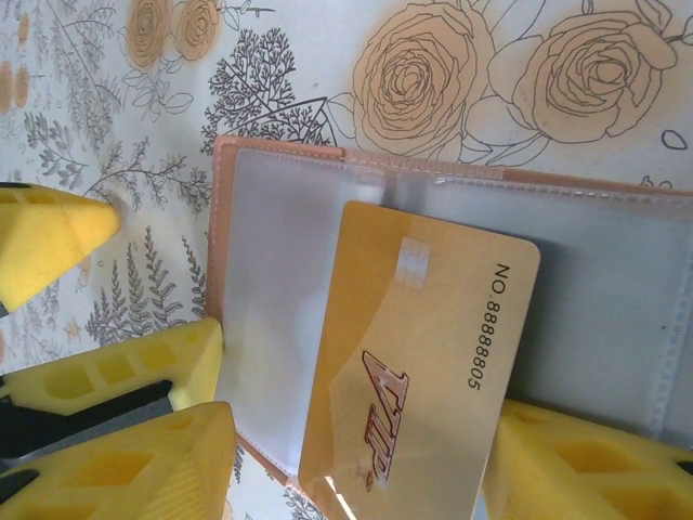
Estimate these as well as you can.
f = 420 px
To group a napkin with the card holder at pixel (604, 356), which side of the photo, left or right, should it be placed on?

right

To reach the card holder at pixel (604, 356) from the image centre, should the gripper move away from or towards the image's left edge?

away from

